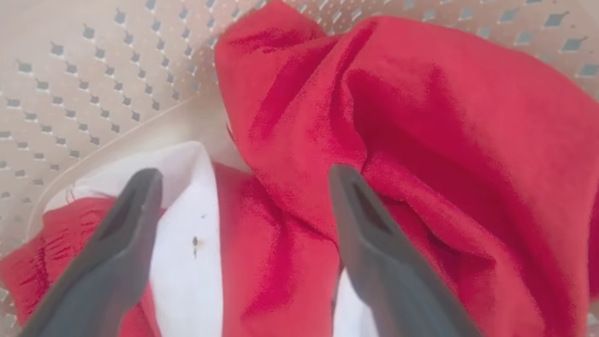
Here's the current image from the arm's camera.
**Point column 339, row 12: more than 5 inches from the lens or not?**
yep

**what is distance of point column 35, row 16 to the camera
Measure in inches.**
~5 inches

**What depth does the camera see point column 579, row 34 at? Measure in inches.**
~6 inches

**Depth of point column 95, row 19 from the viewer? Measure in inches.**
~6 inches

